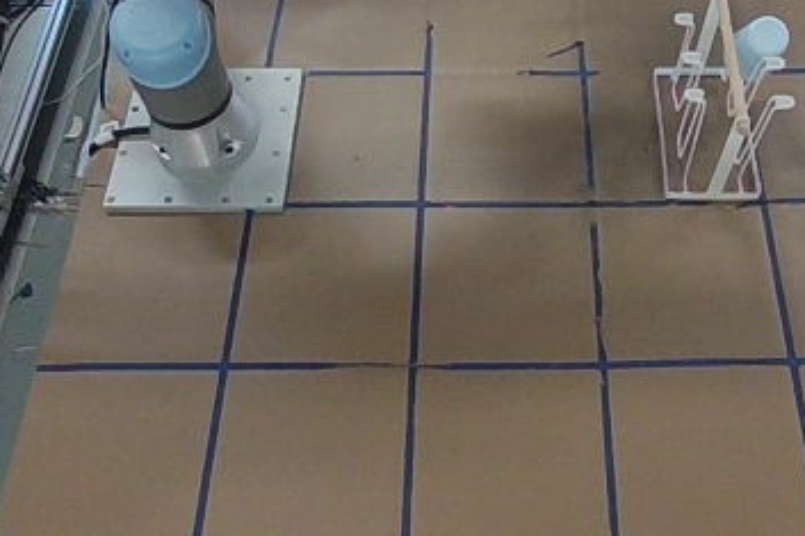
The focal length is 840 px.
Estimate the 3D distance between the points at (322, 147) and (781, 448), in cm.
74.4
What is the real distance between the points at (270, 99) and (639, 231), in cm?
58.0
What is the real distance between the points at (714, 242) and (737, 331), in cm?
13.3
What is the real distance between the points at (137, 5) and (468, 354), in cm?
59.6
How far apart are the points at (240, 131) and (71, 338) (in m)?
0.350
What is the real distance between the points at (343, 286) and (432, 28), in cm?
47.2
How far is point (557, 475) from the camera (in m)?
0.994
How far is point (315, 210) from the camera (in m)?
1.181
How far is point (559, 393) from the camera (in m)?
1.043
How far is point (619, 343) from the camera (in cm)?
107.6
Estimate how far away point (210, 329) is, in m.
1.088
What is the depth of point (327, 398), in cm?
104.3
